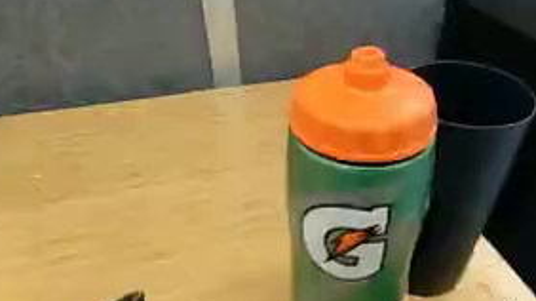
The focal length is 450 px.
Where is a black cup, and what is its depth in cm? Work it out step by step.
Location: (485, 105)
Edges: (471, 252), (476, 63)
Span in pixels = sqrt((476 - 471)**2 + (252 - 63)**2) = 189 px
Physical span ~ 13.4 cm
Depth = focal length * physical span / span in pixels = 450 * 13.4 / 189 = 31.9 cm
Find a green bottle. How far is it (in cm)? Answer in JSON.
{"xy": [363, 115], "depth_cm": 18.9}
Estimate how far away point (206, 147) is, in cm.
51.4
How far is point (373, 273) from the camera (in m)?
0.239
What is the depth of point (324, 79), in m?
0.207
